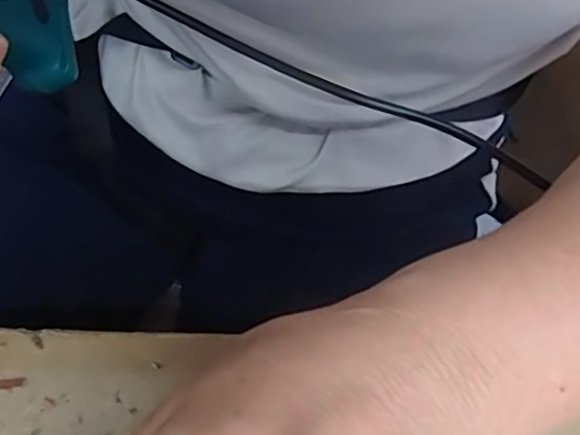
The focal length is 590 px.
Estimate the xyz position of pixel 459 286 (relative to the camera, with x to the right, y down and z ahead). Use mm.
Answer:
(42, 17, 164)

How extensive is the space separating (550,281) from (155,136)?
0.751ft

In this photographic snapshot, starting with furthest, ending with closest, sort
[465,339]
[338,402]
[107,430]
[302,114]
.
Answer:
[302,114]
[107,430]
[465,339]
[338,402]

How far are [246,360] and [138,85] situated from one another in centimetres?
22.9

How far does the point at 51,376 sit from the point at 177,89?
18.4cm

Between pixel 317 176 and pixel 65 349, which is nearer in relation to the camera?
pixel 65 349

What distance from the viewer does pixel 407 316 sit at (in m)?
0.16

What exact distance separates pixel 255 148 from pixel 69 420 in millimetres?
181

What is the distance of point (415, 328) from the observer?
0.514ft

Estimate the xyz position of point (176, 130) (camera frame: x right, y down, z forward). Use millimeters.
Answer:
(-65, -50, 327)

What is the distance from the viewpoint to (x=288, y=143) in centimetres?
32.7

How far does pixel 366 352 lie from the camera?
0.15 meters

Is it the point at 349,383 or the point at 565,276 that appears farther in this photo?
the point at 565,276

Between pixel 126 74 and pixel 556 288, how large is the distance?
249mm

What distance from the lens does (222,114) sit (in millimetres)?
323

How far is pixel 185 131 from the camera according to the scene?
1.072 feet

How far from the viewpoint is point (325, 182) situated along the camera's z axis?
1.108ft

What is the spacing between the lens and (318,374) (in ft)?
0.45

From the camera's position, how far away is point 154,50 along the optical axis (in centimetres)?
32.6

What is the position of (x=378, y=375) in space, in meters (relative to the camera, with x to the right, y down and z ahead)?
(0.019, 0.037, 0.146)

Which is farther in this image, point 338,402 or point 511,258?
point 511,258

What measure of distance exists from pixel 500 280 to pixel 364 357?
4.3 cm

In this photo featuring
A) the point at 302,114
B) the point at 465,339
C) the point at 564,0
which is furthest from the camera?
the point at 302,114
